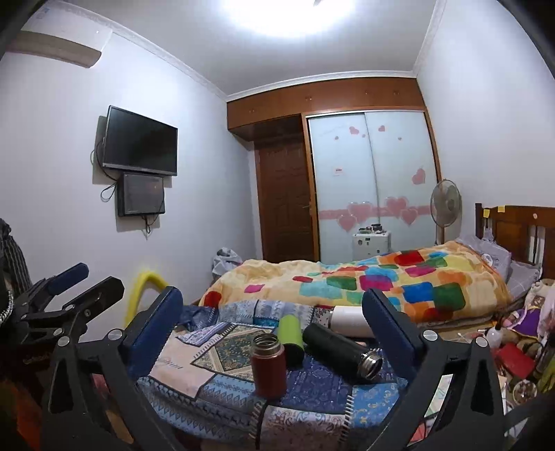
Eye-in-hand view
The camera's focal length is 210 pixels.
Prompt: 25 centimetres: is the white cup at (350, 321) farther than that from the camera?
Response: Yes

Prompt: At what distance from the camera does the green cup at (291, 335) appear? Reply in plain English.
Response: The green cup at (291, 335) lies at roughly 44.6 centimetres from the camera.

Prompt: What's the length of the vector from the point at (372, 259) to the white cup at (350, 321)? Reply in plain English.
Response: Straight-line distance, the point at (372, 259) to the white cup at (350, 321): 89.1 centimetres.

